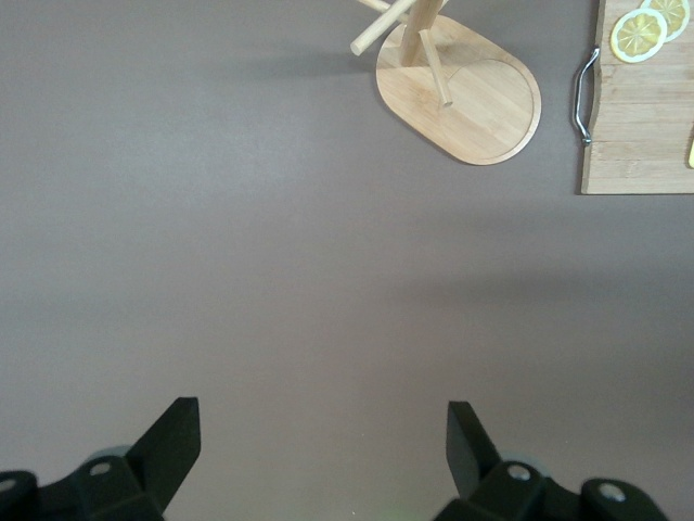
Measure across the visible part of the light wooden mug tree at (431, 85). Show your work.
True size ~ 13.5 cm
Endpoints: (403, 119), (476, 32)
Size in the image = sqrt((476 - 403)**2 + (119 - 32)**2) = 114 px
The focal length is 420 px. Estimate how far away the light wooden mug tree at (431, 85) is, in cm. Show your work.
Depth = focal length * true size / size in the image = 420 * 13.5 / 114 = 49.7 cm
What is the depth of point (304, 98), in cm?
54.0
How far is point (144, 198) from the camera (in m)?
0.570
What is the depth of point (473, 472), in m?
0.117
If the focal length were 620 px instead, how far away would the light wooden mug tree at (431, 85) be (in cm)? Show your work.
Depth = focal length * true size / size in the image = 620 * 13.5 / 114 = 73.4 cm
